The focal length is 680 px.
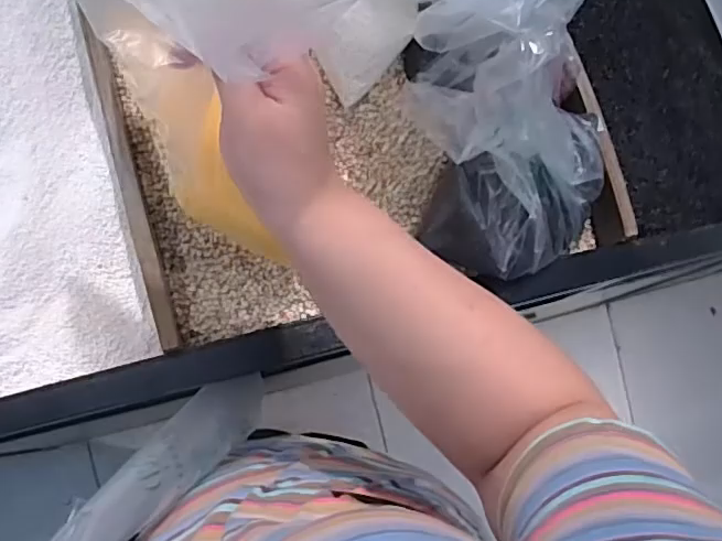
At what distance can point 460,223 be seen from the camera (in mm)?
532

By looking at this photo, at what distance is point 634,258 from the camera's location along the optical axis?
59.6cm

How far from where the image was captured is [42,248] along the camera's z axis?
516mm

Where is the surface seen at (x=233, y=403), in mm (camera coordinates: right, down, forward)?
(-103, 107, 534)

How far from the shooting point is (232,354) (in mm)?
533

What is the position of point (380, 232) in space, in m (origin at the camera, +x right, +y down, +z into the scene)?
(0.011, -0.020, 0.359)

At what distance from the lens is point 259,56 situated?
0.330 meters

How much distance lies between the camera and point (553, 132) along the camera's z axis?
0.497 meters

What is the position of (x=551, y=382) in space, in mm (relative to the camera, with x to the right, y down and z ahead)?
(107, 58, 363)

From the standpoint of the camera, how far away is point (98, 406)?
19.69 inches

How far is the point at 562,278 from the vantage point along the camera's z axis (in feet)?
1.907

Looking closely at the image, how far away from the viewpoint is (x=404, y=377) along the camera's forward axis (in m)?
0.374
